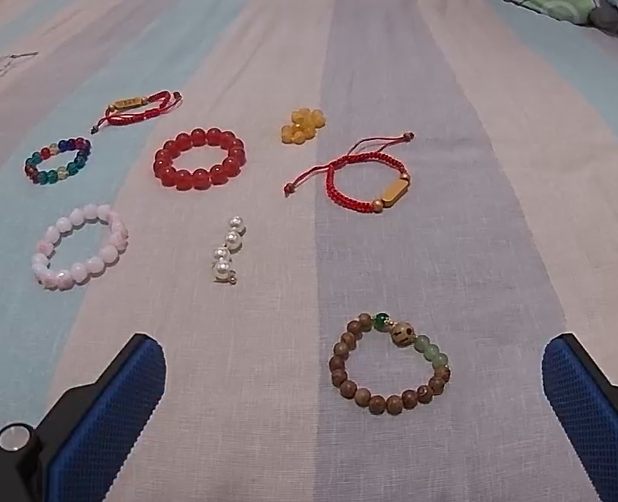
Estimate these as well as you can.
**Question:** Let me know the depth of pixel (x=72, y=460). I need it in inches. Roughly is fine. Leave out the unit.
**Answer:** 3

**Question:** How far back from the lens is pixel (x=349, y=168) in inches? Roughly is fine. Leave out the unit.
**Answer:** 14

**Question:** How far away from the viewer does pixel (x=23, y=295) sit in inches? Roughly is fine. Leave out the unit.
**Answer:** 11

**Question:** Measure the straight-line distance from pixel (x=218, y=481) to pixel (x=72, y=460). I need it in inches. Roughly is fine. Leave out the unit.
**Answer:** 6

**Question:** Estimate how far from the lens pixel (x=184, y=71) is. I need it in inches. Roughly is fine. Leave out the unit.
**Answer:** 20

**Question:** Distance from camera: which is greater, pixel (x=442, y=299) or pixel (x=114, y=216)?
**Answer:** pixel (x=114, y=216)

